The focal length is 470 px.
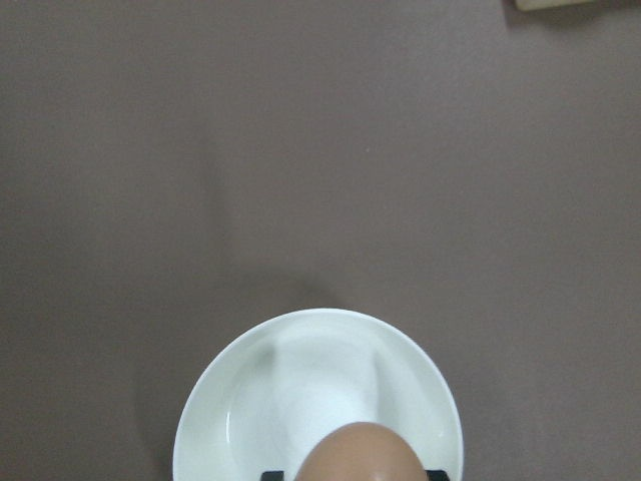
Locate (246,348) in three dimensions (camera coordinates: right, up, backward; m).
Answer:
(-0.034, -0.048, -0.213)

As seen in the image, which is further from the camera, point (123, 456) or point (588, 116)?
point (588, 116)

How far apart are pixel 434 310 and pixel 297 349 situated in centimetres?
7.2

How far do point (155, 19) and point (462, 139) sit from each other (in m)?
0.17

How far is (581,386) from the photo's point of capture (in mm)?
244

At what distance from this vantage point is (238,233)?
0.23 metres

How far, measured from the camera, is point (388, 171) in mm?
242

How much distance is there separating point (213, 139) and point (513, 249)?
165 millimetres

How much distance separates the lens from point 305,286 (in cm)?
23.4

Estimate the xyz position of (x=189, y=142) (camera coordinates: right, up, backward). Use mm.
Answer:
(-66, 50, -234)

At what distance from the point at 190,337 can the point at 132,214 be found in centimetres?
6.7

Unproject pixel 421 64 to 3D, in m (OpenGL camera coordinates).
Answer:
(0.053, 0.095, -0.247)

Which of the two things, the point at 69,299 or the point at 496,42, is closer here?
the point at 69,299

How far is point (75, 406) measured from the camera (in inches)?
8.72

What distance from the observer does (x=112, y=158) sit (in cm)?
23.0

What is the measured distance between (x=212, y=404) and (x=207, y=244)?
0.249 feet

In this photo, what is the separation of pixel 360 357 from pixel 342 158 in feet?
0.33

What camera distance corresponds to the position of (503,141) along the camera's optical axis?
248 millimetres

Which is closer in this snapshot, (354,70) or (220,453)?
(220,453)

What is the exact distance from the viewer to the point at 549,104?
25.2cm

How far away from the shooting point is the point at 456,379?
0.781 feet
